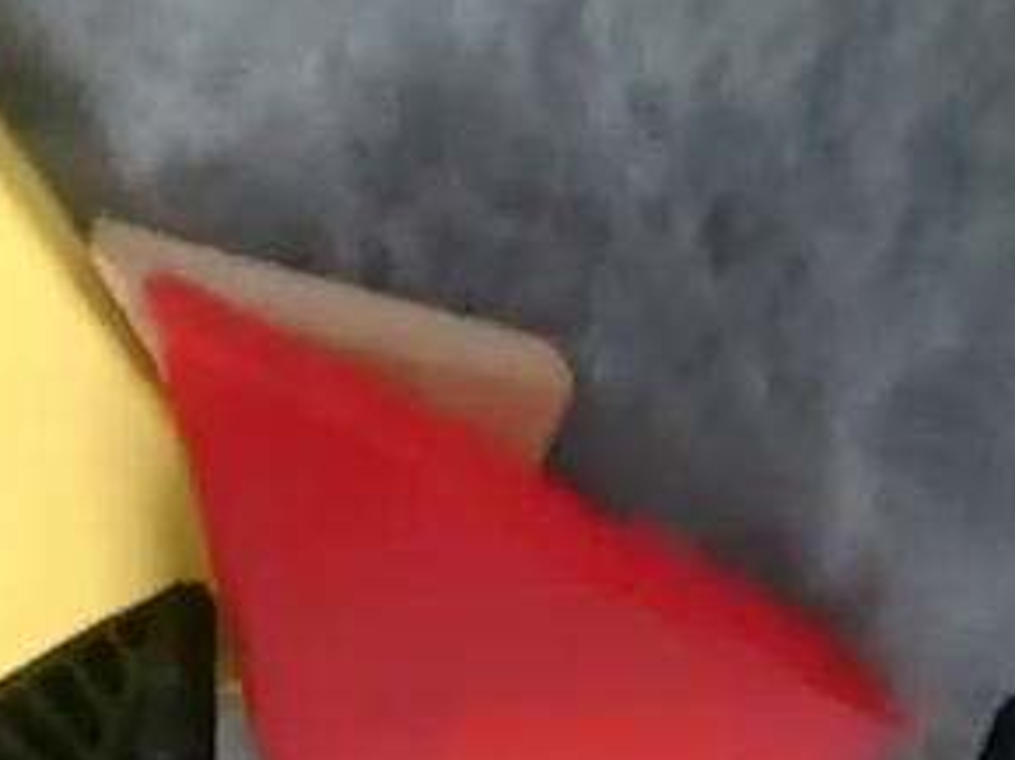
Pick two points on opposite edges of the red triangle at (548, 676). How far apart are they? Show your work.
Actual span ~ 4.4 cm
Edges: (259, 748), (803, 614)
Span in pixels = sqrt((803 - 259)**2 + (748 - 614)**2) = 560 px
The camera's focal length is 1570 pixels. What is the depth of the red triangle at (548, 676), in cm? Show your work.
Distance = focal length * actual span / span in pixels = 1570 * 4.4 / 560 = 12.3 cm
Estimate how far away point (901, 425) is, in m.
0.120
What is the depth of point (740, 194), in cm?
11.4
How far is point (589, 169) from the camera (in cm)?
11.3
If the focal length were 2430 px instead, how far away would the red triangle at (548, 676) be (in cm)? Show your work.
Distance = focal length * actual span / span in pixels = 2430 * 4.4 / 560 = 19.1 cm
